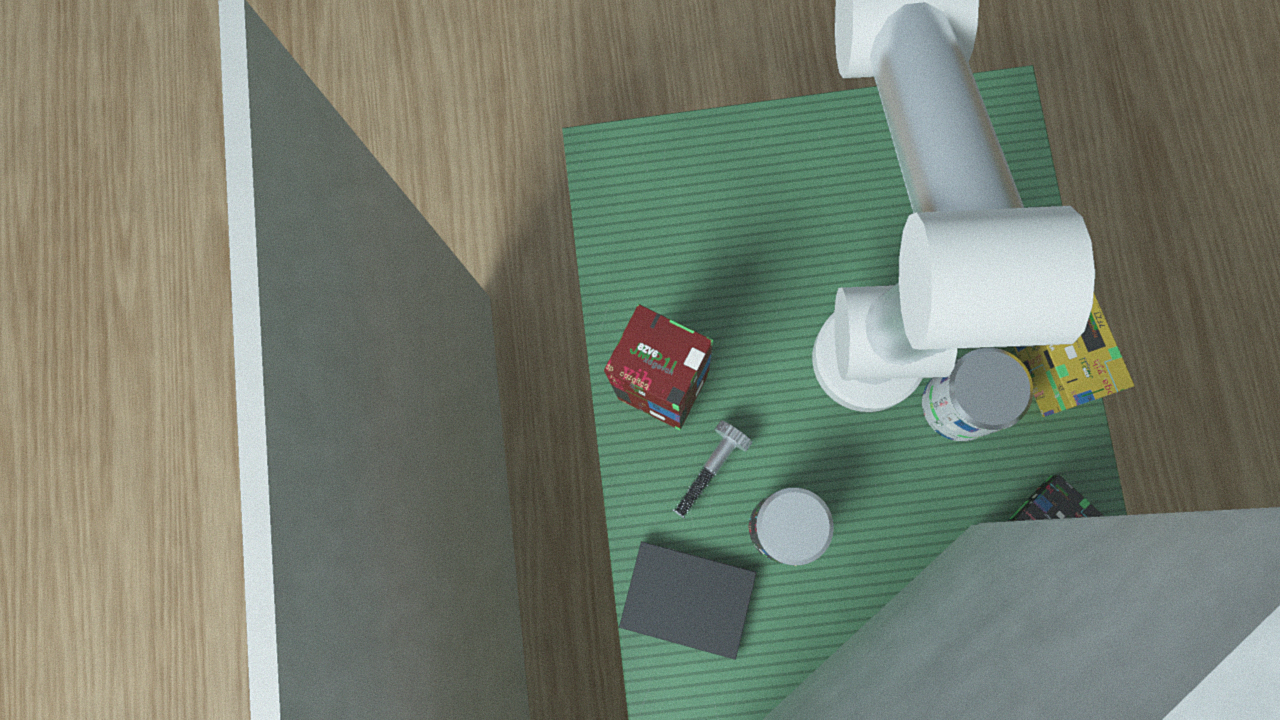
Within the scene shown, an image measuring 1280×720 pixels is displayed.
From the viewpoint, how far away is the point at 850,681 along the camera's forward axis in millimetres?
801

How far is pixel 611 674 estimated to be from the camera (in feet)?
5.262

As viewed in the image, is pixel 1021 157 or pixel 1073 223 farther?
pixel 1021 157

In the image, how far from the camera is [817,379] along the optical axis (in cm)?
98.5

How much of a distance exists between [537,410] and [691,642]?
0.809 meters

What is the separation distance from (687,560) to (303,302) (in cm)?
42.4

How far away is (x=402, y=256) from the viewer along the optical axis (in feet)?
3.802

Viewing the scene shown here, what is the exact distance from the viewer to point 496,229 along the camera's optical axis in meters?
1.749

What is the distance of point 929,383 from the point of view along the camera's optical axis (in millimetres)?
966

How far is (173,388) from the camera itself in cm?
172.6

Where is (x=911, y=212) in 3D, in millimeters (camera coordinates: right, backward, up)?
(280, -1016, 152)

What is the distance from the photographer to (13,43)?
1861mm

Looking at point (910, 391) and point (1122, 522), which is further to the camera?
point (910, 391)

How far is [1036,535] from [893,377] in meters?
0.178

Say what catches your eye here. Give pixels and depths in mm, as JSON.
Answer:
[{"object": "bolt", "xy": [713, 464], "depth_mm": 953}]

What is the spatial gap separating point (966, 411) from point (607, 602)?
35.54 inches

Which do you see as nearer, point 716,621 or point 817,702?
point 817,702

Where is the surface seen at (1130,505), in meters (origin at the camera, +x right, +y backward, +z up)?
(0.803, -1.612, -0.238)
